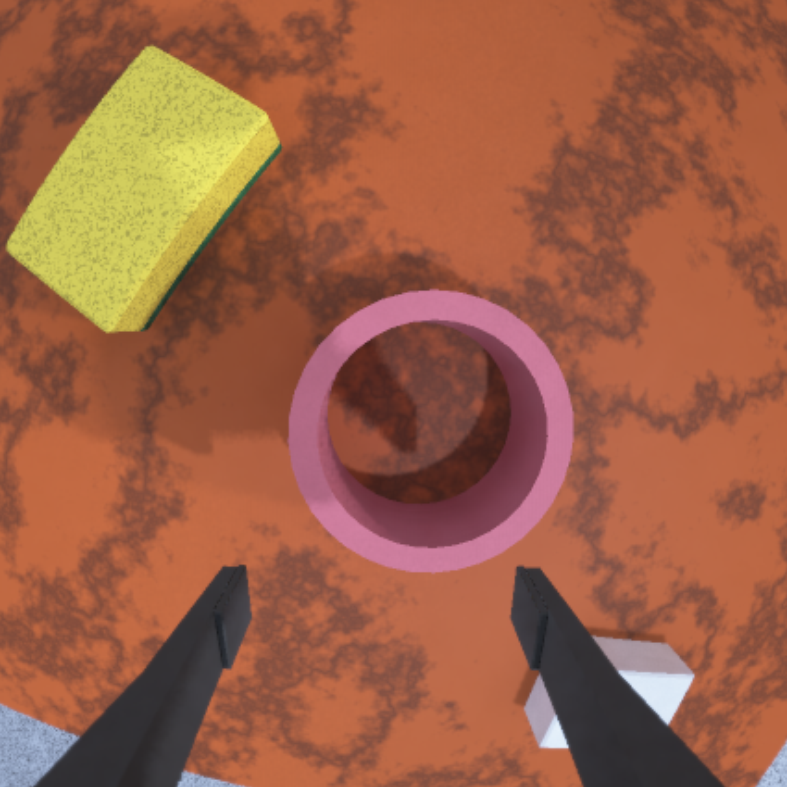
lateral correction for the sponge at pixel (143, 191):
left
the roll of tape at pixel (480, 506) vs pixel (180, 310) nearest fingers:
the roll of tape
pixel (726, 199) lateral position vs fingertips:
right 16 centimeters
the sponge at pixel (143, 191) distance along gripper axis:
5 centimeters
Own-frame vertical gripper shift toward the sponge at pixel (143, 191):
up
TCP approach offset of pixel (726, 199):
10 centimeters
